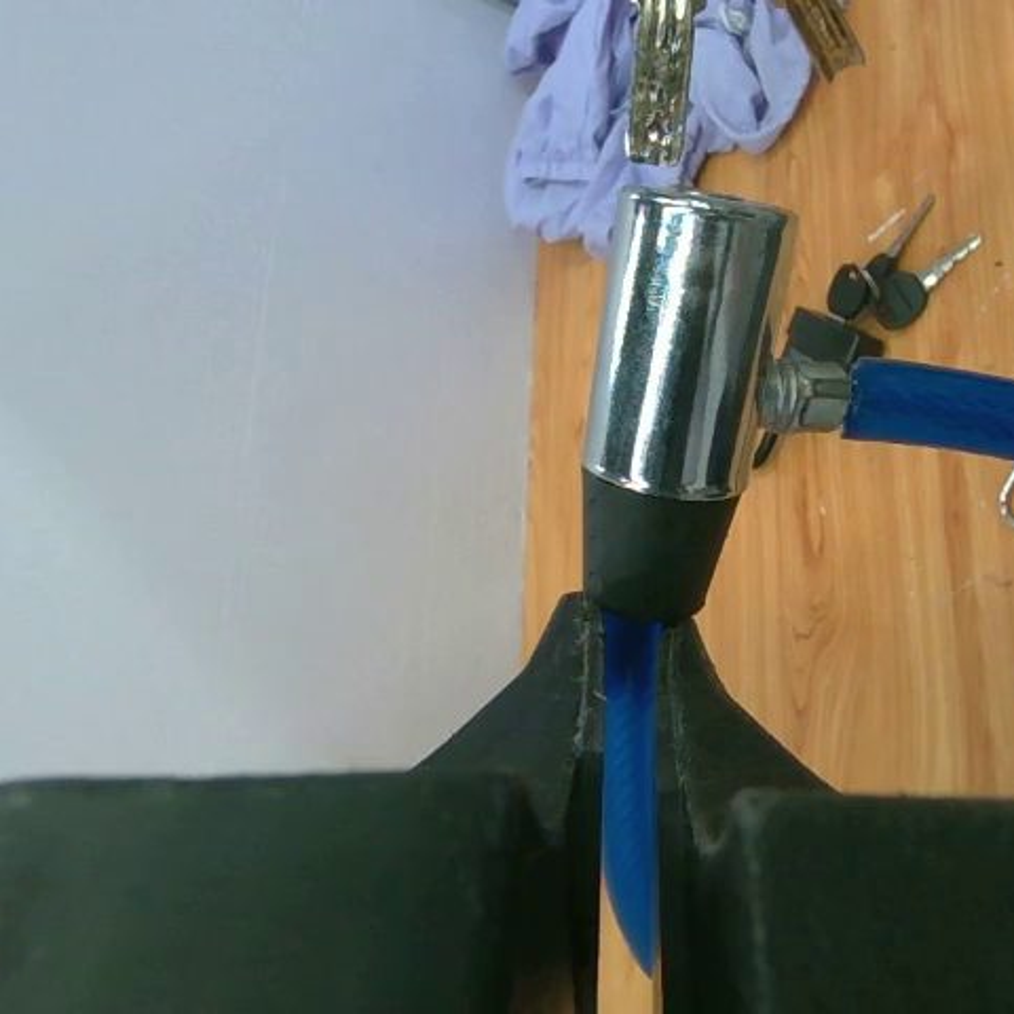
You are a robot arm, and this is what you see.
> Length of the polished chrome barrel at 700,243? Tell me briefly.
3.9 cm, roughly.
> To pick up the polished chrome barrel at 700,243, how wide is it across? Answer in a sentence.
I'd put it at 2.2 cm.
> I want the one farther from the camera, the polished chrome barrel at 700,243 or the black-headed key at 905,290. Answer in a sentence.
I think the black-headed key.
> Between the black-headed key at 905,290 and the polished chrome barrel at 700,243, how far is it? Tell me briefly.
38.4 cm or so.
